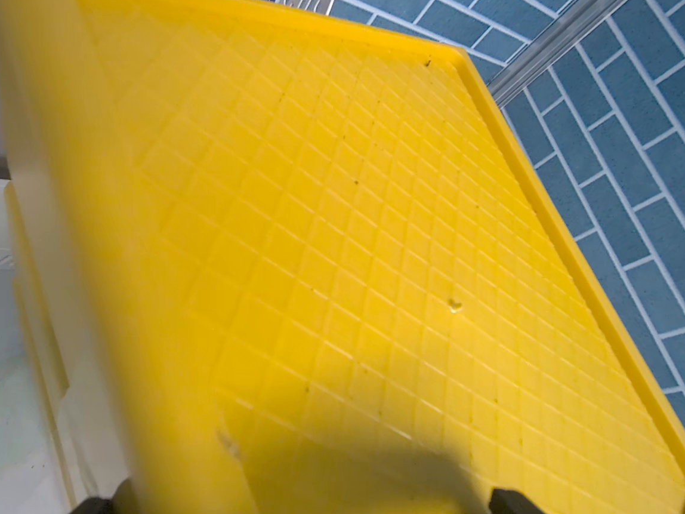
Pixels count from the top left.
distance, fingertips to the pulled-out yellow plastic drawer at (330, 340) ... 3.7 centimetres
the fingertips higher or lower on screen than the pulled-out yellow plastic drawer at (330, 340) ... lower
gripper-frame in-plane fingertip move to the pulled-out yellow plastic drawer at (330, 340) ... 0.7 centimetres right and 3.3 centimetres up
